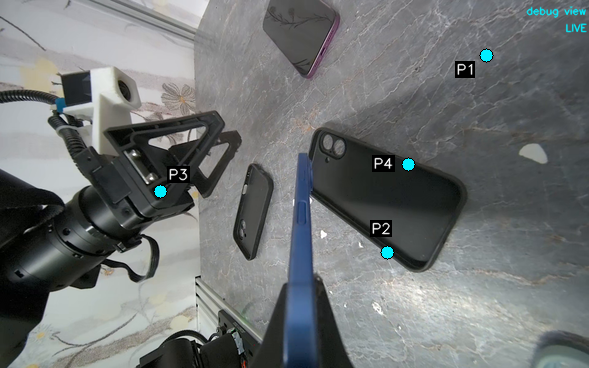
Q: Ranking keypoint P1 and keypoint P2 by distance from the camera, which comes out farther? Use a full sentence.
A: Of keypoint P1 and keypoint P2, the one sitting further away is keypoint P2.
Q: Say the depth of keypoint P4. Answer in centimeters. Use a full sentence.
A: Keypoint P4 sits 17 centimetres from the camera.
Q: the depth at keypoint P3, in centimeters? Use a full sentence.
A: The estimated depth of keypoint P3 from the camera is 16 centimetres.
